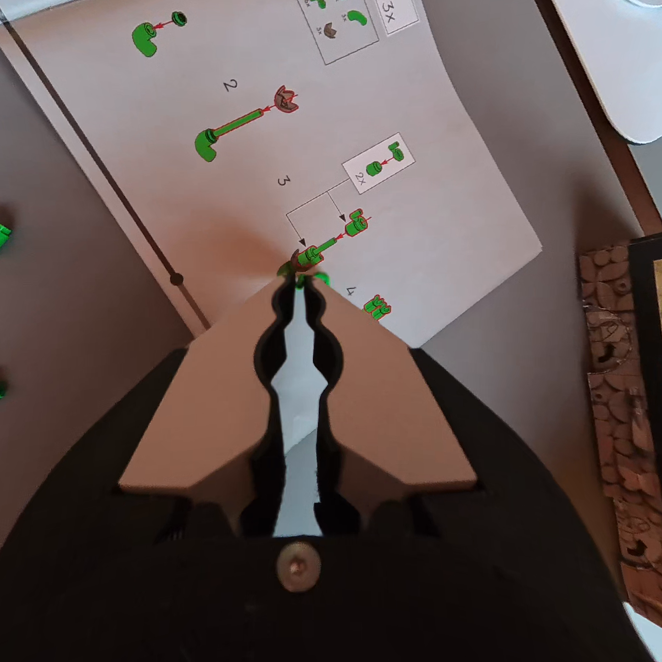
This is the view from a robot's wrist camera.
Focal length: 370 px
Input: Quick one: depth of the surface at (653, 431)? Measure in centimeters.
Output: About 19.0 cm from the camera.
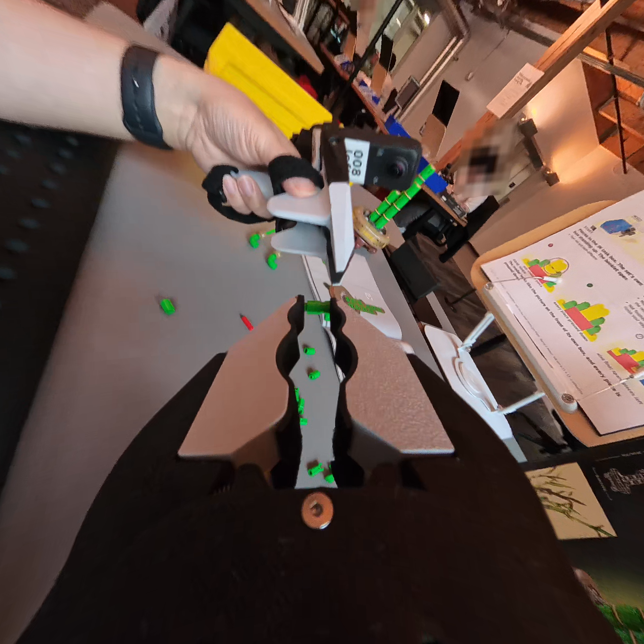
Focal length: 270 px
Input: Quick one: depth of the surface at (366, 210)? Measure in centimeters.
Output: About 55.6 cm from the camera.
